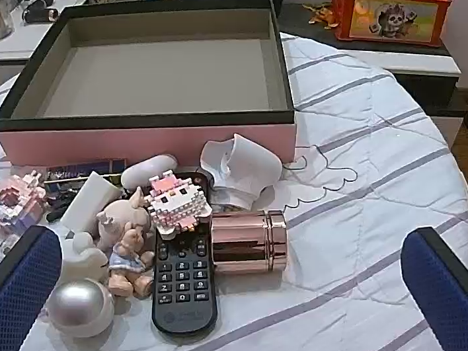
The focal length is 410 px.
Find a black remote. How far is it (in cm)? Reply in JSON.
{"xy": [185, 275], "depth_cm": 27.4}
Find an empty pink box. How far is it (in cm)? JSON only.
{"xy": [144, 141], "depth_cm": 35.1}
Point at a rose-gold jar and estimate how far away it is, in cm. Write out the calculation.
Pixel: (250, 242)
Edges: (212, 244), (286, 240)
Size in pixels = √((286 - 212)² + (244 - 240)²) = 74 px
Real size ≈ 5.1 cm
Distance = focal length · real size / size in pixels = 410 · 5.1 / 74 = 28.3 cm
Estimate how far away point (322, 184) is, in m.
0.346
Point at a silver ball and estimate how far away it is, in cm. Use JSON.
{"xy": [81, 308], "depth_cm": 23.5}
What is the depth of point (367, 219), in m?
0.315
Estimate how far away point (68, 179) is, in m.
0.346
